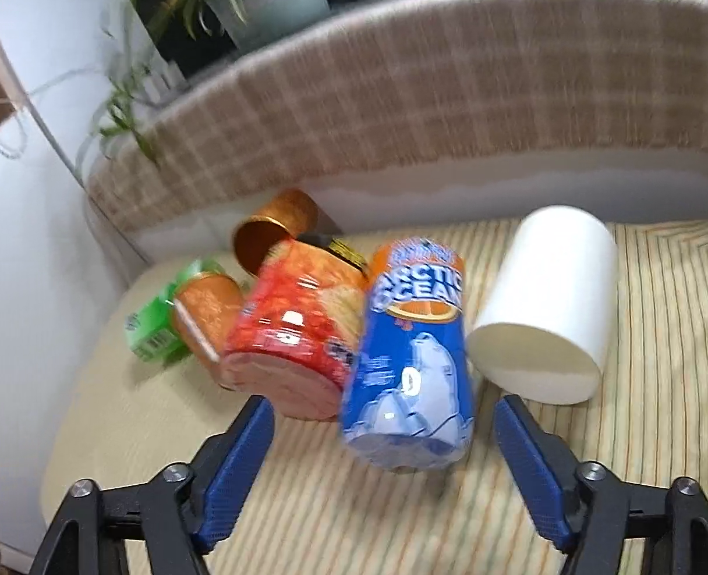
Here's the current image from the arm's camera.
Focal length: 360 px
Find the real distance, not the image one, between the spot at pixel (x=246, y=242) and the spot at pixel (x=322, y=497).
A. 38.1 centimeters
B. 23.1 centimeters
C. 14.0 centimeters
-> B
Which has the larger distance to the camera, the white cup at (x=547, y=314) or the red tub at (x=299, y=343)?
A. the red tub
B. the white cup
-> A
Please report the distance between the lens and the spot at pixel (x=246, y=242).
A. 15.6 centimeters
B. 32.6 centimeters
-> B
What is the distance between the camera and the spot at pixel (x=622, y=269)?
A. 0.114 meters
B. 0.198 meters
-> B
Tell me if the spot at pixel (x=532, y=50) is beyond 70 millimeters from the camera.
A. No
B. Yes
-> B
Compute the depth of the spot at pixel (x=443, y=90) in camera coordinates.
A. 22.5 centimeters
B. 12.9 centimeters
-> A
